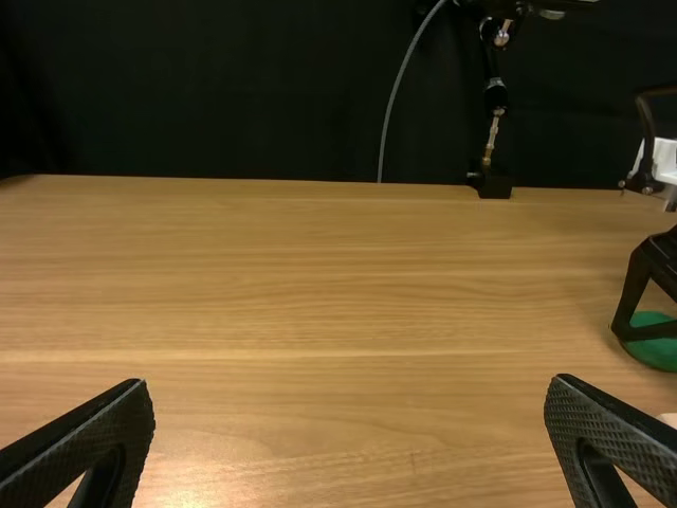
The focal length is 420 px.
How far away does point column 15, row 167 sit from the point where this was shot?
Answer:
Approximately 598 millimetres.
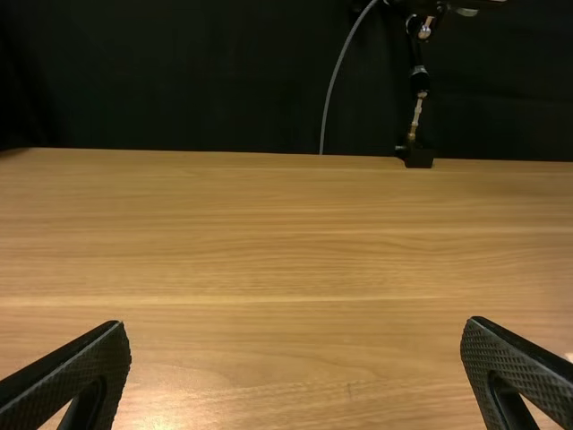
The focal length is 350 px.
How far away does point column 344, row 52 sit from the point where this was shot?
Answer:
Approximately 602 millimetres.
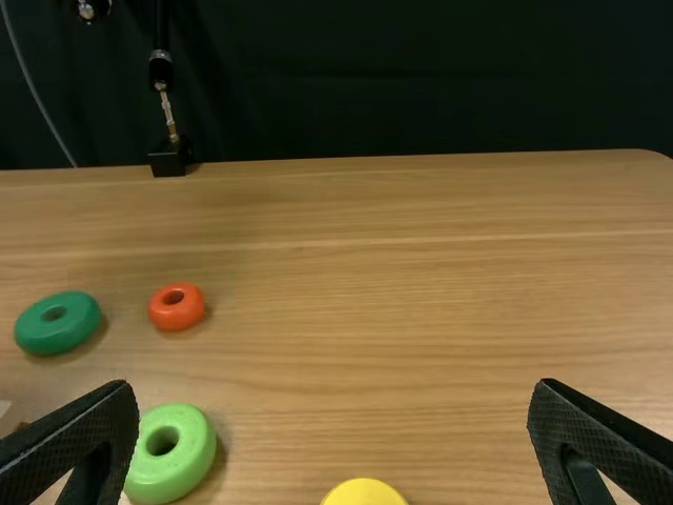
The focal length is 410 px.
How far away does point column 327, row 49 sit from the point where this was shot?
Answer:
Approximately 609 millimetres.
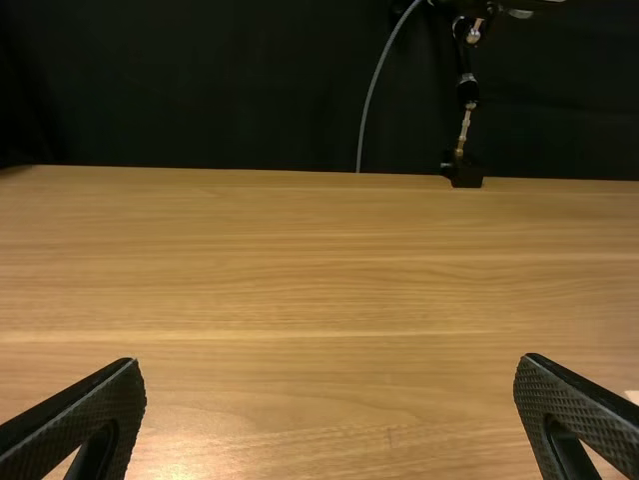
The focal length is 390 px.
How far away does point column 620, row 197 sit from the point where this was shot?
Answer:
Approximately 598 millimetres.
